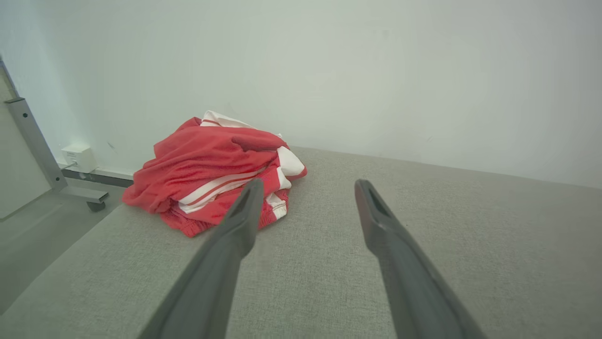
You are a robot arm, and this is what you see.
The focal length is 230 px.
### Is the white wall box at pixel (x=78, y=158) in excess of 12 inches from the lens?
Yes

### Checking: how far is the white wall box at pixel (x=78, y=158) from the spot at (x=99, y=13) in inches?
19.2 inches

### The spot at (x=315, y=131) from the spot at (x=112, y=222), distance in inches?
20.1 inches

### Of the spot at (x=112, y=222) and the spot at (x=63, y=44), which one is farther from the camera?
The spot at (x=63, y=44)

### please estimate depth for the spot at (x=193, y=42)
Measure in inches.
23.3 inches

